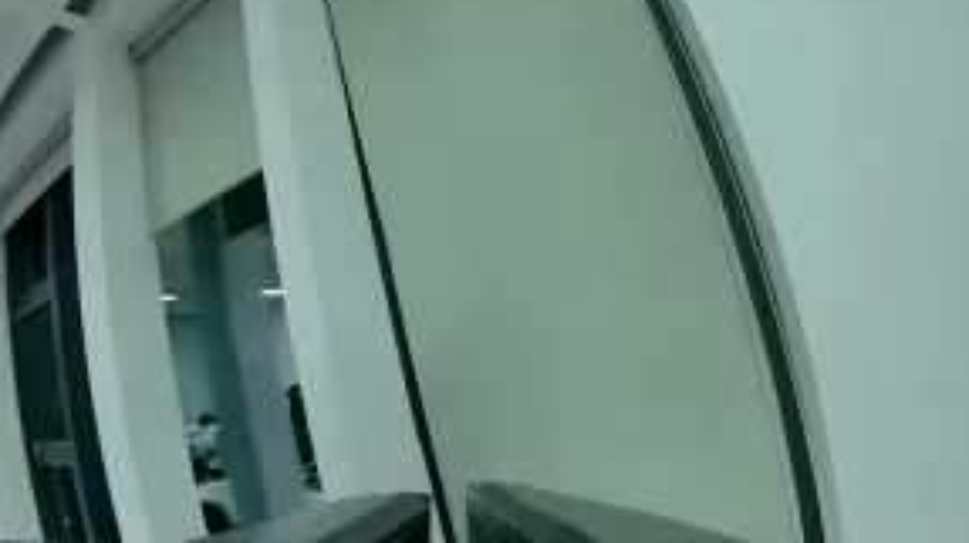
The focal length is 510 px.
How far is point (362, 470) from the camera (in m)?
0.899
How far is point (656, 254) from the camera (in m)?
0.912
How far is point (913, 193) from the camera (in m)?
0.525
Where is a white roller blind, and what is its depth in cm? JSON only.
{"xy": [575, 308], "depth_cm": 97.6}
